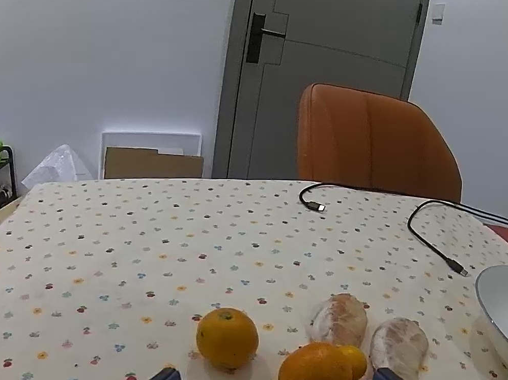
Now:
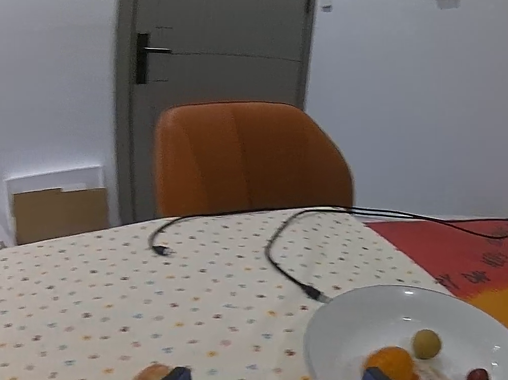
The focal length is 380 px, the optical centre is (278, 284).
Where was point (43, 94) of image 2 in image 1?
[152, 56]
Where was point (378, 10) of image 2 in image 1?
[489, 31]
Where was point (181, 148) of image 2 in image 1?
[324, 121]
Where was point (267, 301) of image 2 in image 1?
[420, 265]
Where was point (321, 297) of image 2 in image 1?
[463, 271]
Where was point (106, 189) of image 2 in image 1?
[203, 158]
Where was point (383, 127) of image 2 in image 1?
[482, 144]
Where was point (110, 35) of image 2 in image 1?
[226, 11]
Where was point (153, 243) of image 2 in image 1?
[303, 199]
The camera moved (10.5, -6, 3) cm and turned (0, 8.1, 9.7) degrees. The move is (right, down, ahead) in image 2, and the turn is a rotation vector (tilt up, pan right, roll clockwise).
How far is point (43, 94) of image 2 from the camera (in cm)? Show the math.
Match in image 1: (152, 56)
Lens distortion: too large to triangulate
Depth ≈ 121.1 cm
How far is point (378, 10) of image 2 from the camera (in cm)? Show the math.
Match in image 1: (489, 31)
Lens distortion: too large to triangulate
Depth ≈ 108.5 cm
